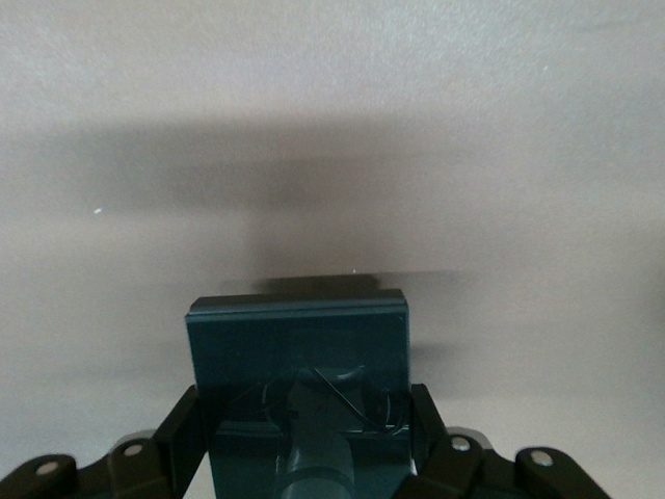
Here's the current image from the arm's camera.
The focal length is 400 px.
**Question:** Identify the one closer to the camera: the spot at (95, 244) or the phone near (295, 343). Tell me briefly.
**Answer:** The phone near (295, 343) is nearer the lens.

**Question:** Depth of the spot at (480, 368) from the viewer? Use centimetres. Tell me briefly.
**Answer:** The spot at (480, 368) sits about 16.8 cm away.

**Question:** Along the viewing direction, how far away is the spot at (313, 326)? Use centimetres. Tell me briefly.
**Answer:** About 13.0 cm from the camera.

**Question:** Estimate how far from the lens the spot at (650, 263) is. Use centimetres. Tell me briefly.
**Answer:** It's about 14.9 cm away.

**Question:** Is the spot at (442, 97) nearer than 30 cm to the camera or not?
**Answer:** yes

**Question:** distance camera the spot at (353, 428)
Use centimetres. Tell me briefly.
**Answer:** It's about 13.8 cm away.

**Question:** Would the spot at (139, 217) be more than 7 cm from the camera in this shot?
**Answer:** yes

